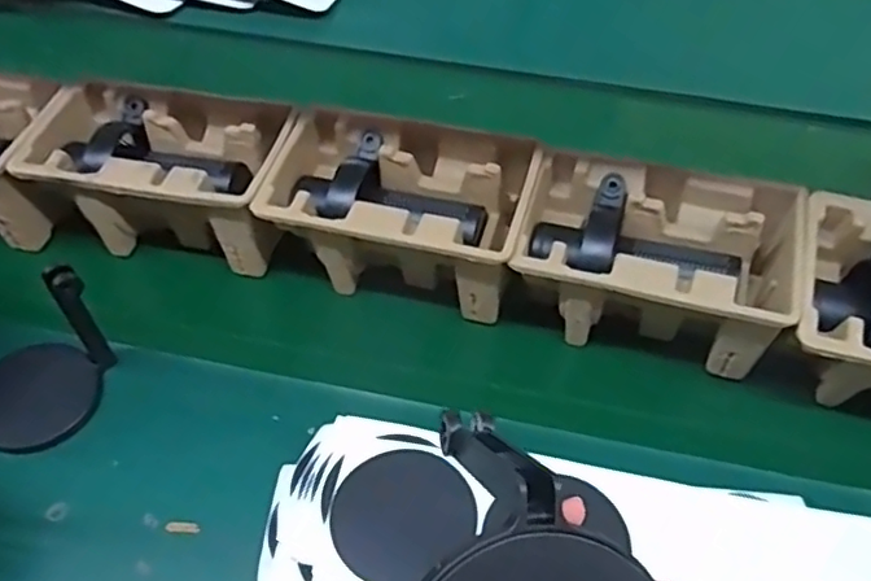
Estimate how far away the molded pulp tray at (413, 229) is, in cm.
65.6
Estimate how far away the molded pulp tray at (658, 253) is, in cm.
62.5
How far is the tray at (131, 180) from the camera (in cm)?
69.0
